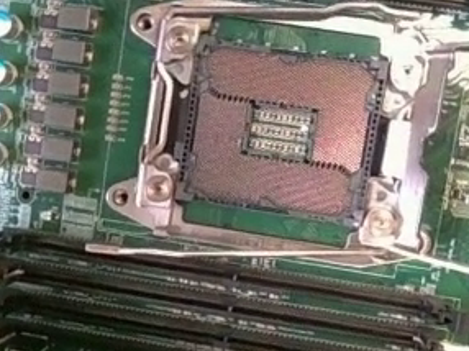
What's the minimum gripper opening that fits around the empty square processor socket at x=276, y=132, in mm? 60mm.
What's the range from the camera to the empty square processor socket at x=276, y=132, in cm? 20.3cm.
